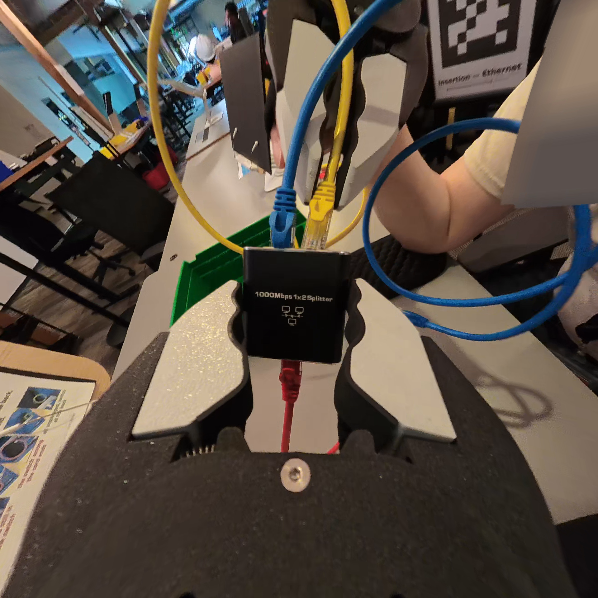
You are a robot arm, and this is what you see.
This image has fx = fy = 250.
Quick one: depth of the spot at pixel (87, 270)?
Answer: 3.29 m
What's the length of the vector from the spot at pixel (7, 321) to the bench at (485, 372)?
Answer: 3.18 m
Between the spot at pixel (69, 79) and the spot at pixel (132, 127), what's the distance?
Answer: 1.66 m
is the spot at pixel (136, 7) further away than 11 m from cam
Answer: No
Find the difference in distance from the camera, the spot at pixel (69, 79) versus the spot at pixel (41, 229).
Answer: 2.00 m
